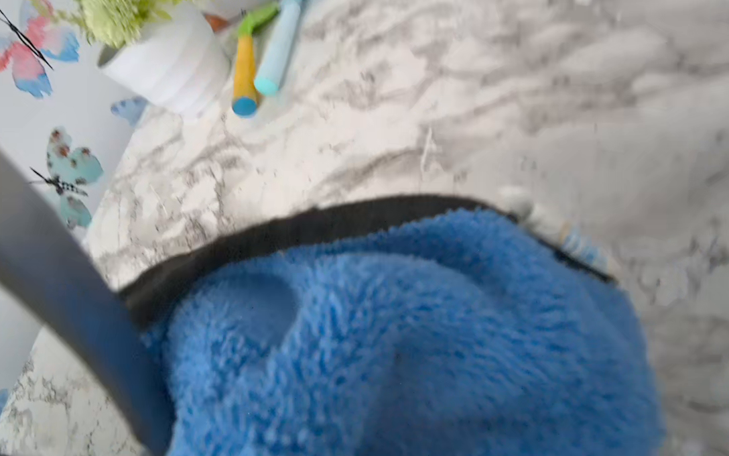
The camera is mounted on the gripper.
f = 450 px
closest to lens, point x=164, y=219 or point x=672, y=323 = point x=672, y=323
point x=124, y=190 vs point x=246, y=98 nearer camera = point x=246, y=98
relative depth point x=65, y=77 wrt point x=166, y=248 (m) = 0.172
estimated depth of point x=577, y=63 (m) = 0.272
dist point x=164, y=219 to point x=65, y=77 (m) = 0.343
